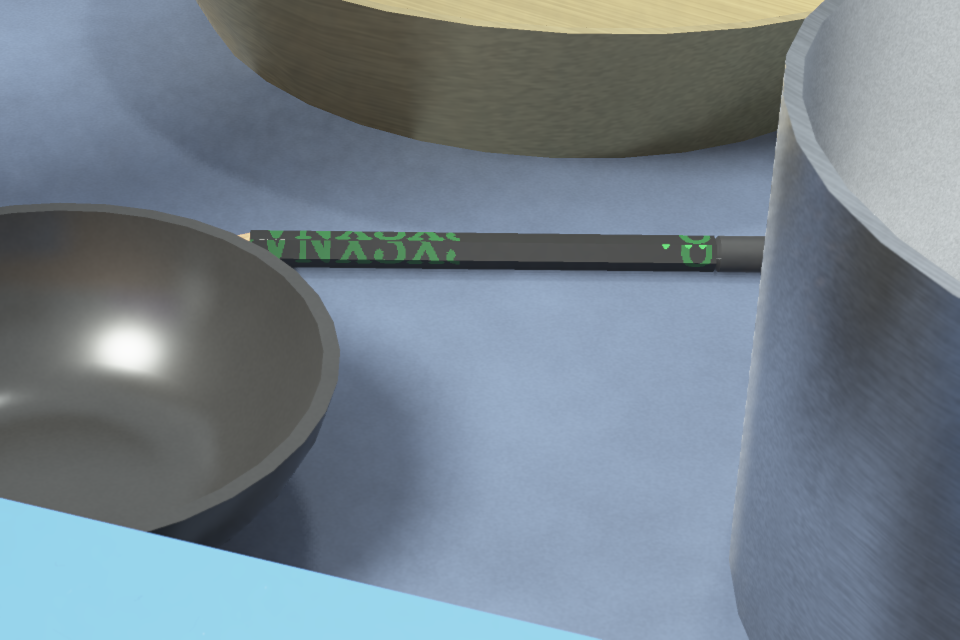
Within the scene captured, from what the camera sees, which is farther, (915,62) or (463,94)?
(463,94)

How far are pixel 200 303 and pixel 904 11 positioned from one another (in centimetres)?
14.5

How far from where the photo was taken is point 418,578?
35.4 centimetres

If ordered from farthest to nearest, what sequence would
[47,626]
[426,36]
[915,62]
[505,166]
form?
1. [505,166]
2. [426,36]
3. [915,62]
4. [47,626]

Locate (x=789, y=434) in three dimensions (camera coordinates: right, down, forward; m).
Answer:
(0.049, 0.018, 0.313)

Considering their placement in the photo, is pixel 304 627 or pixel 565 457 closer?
pixel 304 627

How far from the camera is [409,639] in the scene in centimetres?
25.8

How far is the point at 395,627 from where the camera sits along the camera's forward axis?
260mm

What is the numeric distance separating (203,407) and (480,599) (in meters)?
0.070

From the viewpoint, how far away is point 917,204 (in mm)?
391

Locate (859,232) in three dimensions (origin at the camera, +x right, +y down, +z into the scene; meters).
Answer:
(0.053, -0.012, 0.279)

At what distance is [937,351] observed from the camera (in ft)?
0.884

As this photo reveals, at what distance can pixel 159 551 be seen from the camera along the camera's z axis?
0.887ft

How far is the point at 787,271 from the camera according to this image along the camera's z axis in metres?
0.306

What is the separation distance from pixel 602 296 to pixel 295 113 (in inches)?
4.25

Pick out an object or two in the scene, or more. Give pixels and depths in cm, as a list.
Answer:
- pencil (512, 251): 43.6 cm

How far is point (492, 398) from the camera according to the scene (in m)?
0.400
